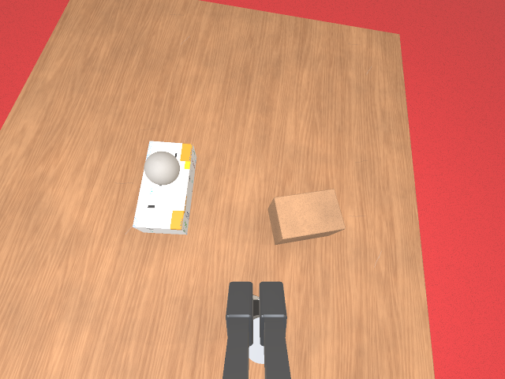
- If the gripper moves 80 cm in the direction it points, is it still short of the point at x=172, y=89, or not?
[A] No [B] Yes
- [A]
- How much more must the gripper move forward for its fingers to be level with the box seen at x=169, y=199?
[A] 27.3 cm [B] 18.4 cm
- [B]
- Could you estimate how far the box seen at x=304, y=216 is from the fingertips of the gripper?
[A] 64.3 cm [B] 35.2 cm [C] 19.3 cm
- [C]
